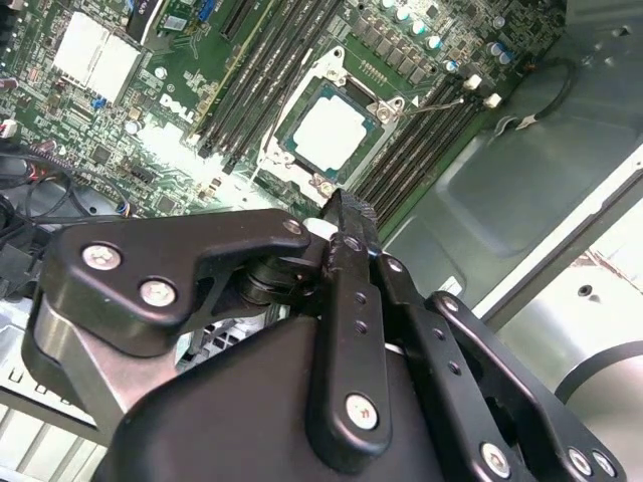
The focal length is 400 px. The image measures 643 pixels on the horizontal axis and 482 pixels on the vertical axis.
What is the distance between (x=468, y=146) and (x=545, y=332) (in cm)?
17.4

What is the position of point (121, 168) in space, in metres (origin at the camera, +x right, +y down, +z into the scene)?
(-0.154, -0.054, 0.305)

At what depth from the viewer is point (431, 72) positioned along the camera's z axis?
0.28m

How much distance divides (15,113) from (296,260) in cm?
29.0

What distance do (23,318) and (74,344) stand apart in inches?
10.07

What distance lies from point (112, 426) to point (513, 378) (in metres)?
0.09

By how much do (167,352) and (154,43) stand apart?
0.702ft

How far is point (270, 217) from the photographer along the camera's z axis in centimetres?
11.7

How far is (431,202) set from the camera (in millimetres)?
308

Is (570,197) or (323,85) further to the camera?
(323,85)

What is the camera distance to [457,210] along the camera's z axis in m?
0.27

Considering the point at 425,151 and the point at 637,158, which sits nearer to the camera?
the point at 637,158

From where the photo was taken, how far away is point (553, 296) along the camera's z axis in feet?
1.13

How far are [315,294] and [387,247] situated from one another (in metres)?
0.23

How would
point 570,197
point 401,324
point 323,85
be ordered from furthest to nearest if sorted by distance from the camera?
point 323,85 > point 570,197 > point 401,324

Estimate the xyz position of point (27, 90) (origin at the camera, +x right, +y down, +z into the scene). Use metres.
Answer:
(-0.208, -0.105, 0.280)

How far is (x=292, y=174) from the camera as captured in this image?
30.5 cm

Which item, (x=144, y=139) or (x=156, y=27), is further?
(x=144, y=139)

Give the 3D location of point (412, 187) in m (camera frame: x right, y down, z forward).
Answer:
(0.073, -0.040, 0.316)

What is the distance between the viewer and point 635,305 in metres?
0.33

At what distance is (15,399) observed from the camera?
28.4 centimetres

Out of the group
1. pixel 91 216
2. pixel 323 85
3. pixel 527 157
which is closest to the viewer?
pixel 527 157

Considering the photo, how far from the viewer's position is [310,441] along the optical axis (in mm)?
63
